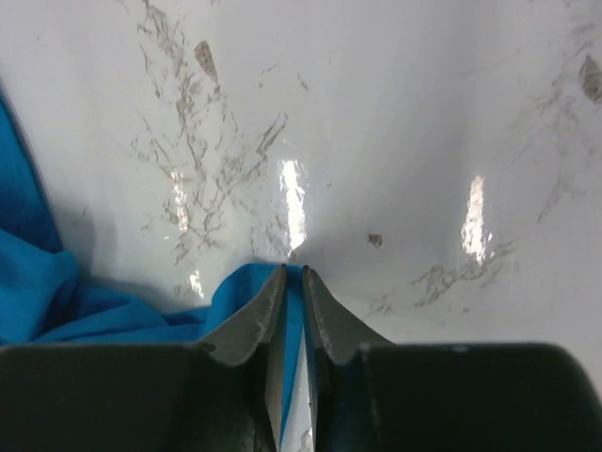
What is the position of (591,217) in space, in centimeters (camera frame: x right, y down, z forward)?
(9.2, -0.3, 11.5)

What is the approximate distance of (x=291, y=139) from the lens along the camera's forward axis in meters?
0.140

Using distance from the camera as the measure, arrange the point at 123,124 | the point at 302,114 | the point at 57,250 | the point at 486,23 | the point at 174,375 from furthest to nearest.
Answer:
the point at 57,250 → the point at 123,124 → the point at 302,114 → the point at 486,23 → the point at 174,375

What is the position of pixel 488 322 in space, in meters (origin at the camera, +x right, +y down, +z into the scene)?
(0.069, 0.035, 0.134)

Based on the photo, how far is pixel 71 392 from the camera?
1.24 inches

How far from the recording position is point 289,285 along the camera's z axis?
15.4cm

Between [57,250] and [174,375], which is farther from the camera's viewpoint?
[57,250]

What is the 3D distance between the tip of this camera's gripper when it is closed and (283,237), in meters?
0.017

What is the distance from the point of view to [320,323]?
0.299ft

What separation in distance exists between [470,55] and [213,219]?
4.48 inches

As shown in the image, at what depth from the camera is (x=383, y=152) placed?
13.0cm

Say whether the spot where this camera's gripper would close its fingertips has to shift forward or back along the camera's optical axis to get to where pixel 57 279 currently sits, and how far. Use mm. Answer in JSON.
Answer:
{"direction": "forward", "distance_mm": 21}

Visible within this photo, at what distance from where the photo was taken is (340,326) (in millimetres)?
89

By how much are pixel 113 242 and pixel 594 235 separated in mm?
199

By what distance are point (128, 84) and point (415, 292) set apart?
0.147 m

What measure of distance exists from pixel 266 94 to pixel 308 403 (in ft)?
0.446

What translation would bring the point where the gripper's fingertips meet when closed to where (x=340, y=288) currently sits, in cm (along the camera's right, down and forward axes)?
(1.8, 0.4, 0.1)

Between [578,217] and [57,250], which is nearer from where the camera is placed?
[578,217]

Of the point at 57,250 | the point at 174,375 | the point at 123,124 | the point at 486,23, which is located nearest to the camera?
the point at 174,375

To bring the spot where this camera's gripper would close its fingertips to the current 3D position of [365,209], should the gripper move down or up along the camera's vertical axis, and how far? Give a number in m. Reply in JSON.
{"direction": "up", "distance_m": 0.027}

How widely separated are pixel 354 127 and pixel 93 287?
0.502 ft

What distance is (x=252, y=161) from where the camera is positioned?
0.483ft

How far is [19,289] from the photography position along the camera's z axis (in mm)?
162

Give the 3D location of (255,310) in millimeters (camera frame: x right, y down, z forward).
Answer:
(-12, 23, 100)

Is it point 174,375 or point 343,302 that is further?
point 343,302

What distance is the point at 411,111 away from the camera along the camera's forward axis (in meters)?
0.124

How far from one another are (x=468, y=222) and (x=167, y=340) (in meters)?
0.134
